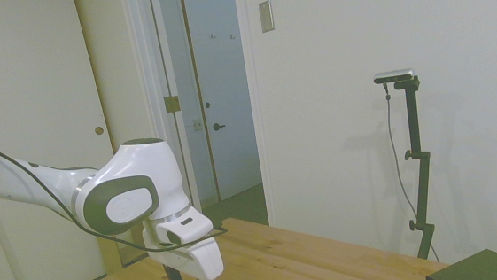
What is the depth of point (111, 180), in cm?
51.5
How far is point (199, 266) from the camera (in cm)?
59.9
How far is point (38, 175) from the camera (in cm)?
53.5
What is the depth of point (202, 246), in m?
0.59
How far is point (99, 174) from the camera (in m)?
0.53
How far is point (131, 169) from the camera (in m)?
0.54
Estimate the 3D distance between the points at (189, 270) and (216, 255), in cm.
6.9
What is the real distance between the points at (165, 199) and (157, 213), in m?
0.03
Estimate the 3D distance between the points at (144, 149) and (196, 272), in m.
0.23
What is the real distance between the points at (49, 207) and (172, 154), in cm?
20.9
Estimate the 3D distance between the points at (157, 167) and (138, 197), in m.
0.06
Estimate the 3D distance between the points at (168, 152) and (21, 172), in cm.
21.0
